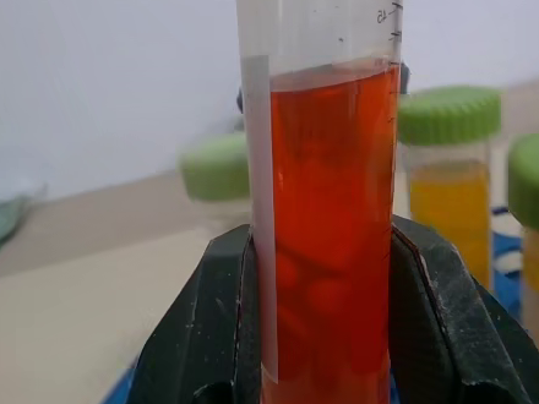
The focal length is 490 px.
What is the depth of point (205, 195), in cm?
15.6
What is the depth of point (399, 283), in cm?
7.9
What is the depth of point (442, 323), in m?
0.062
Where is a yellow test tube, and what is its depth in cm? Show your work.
Position in the image: (448, 124)
Opposite edges: (408, 187), (489, 187)
Size in the image = 489 − 408 = 81 px
Physical size ≈ 2.8 cm
Distance = focal length × physical size / size in the image = 490 × 2.8 / 81 = 16.9 cm
